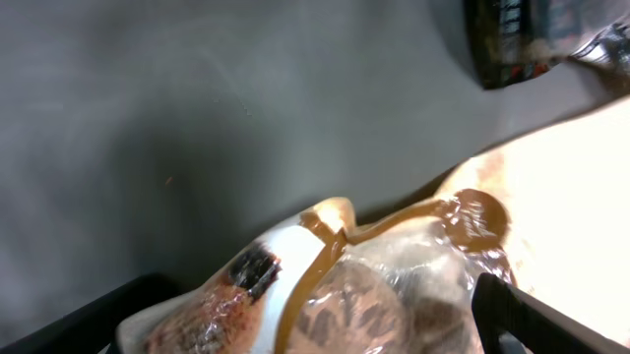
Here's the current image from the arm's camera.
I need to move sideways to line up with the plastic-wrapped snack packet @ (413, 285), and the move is 31 mm to the right.
